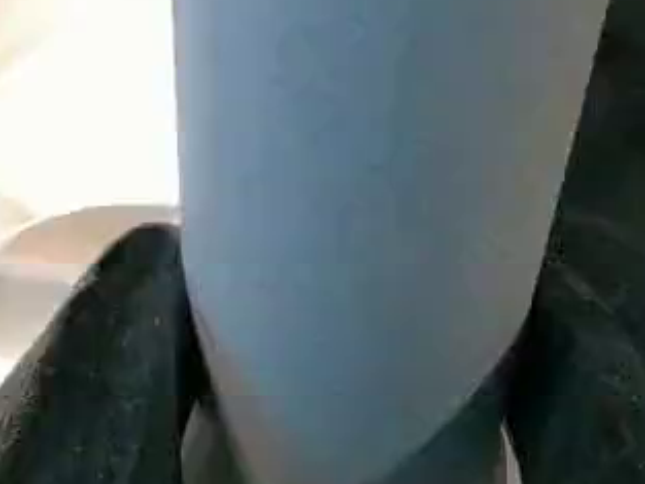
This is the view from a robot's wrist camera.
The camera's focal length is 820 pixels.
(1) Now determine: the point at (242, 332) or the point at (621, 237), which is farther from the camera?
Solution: the point at (621, 237)
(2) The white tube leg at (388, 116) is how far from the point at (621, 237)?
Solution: roughly 22.7 cm
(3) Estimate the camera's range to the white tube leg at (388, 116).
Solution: roughly 6.6 cm
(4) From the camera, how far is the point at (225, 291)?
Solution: roughly 8.0 cm
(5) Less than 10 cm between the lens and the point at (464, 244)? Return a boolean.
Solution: true
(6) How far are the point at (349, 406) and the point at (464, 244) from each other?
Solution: roughly 2.1 cm
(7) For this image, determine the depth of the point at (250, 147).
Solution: roughly 7.0 cm
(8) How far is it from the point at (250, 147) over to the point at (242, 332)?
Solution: roughly 2.1 cm
